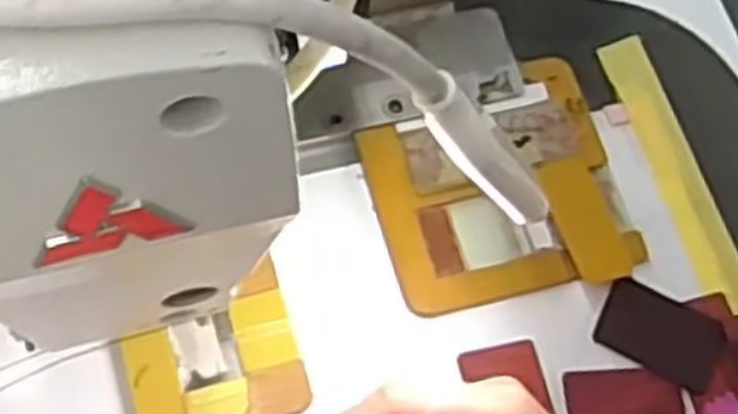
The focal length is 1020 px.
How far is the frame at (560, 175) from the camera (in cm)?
47.3
